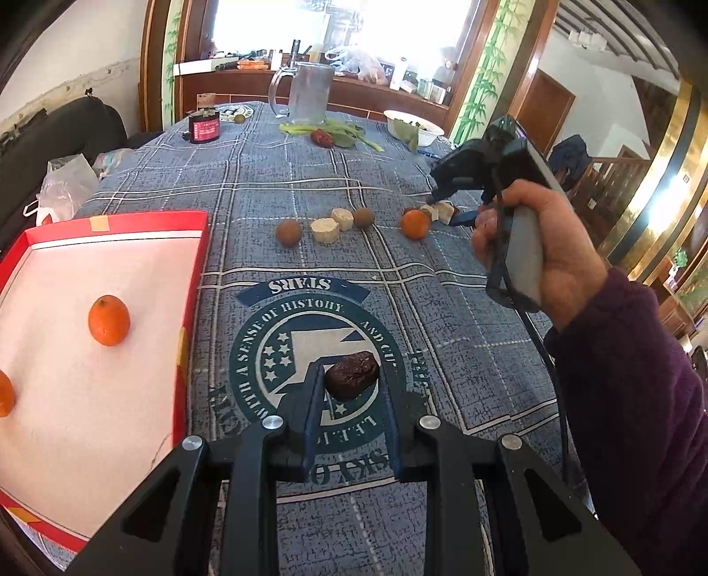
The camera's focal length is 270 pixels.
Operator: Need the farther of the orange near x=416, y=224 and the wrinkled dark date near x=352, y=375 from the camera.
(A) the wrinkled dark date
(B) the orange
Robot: B
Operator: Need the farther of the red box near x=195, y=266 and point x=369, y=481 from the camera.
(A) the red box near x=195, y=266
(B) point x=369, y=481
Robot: A
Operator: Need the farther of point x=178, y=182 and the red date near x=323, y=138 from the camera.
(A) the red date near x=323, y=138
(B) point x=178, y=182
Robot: A
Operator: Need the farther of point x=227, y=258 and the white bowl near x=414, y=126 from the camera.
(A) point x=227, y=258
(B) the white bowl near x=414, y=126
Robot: B
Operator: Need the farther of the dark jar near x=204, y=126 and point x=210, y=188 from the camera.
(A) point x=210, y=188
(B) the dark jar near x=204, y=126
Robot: B
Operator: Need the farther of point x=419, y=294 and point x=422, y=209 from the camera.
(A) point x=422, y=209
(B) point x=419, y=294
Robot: A
